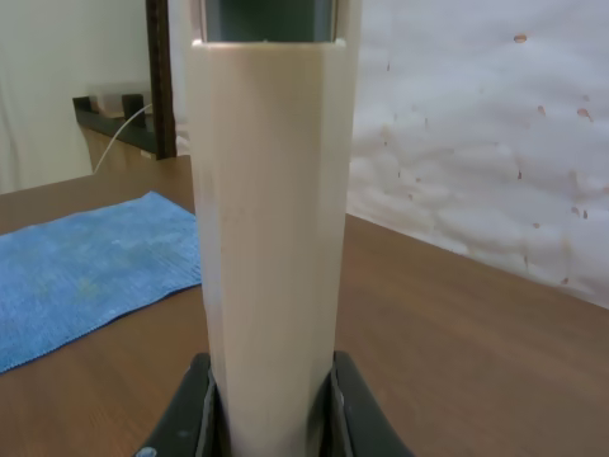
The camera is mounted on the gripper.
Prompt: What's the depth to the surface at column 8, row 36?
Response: 53.7 in

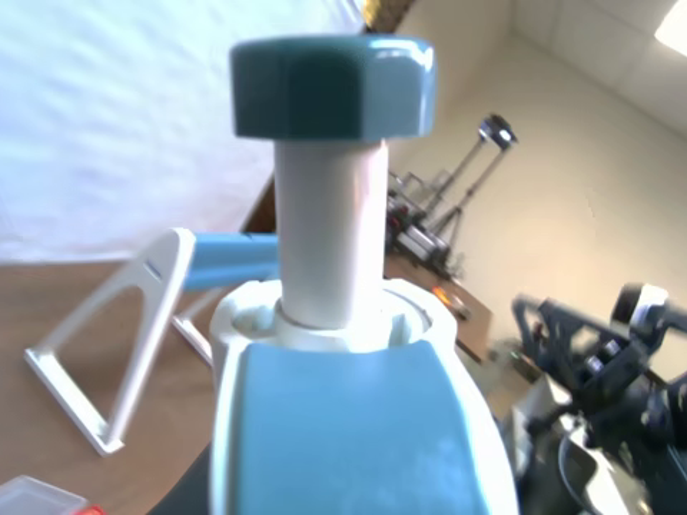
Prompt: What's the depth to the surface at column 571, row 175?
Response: 146.2 in

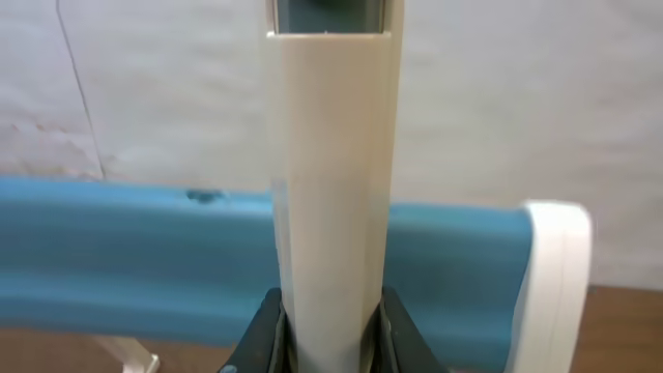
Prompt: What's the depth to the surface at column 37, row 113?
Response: 17.3 in

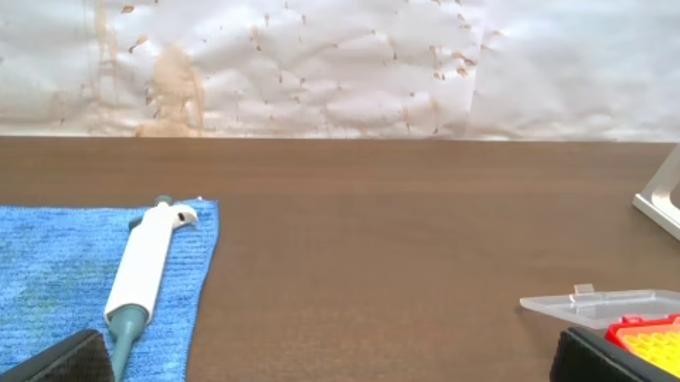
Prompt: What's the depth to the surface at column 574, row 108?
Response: 25.9 in

